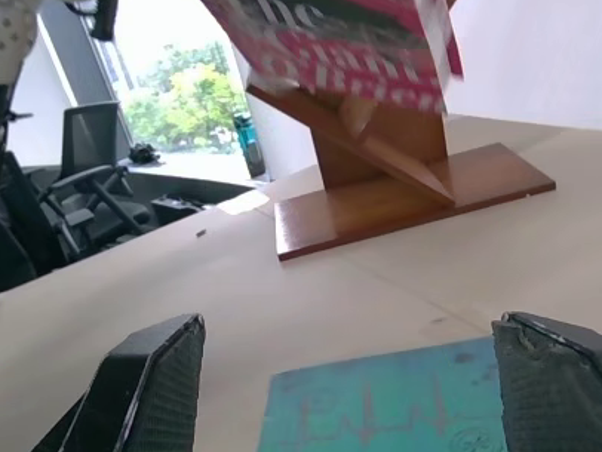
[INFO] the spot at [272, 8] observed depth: 35.6 centimeters
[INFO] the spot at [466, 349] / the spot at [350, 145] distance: 28.2 centimeters
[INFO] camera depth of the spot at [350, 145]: 59.1 centimeters
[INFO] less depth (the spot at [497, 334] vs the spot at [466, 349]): the spot at [497, 334]
